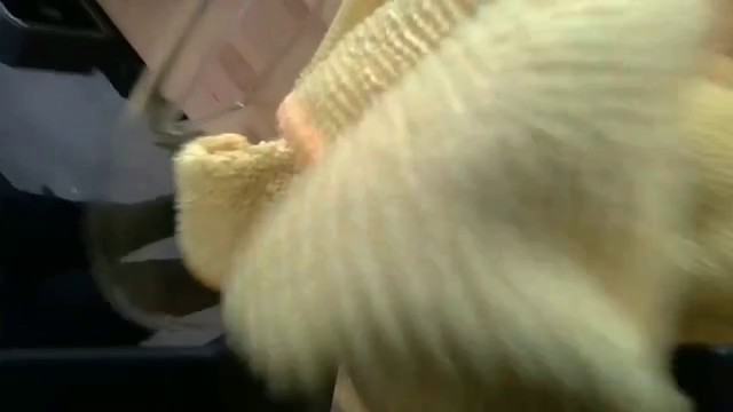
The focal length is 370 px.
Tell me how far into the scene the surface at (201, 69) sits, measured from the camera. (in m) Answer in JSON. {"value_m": 0.204}
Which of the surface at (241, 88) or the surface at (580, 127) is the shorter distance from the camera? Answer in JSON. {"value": "surface at (580, 127)"}
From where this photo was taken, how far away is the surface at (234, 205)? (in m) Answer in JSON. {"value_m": 0.102}
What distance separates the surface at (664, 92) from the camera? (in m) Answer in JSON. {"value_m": 0.067}
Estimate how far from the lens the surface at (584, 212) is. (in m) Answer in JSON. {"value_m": 0.065}
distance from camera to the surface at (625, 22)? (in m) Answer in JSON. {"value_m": 0.068}
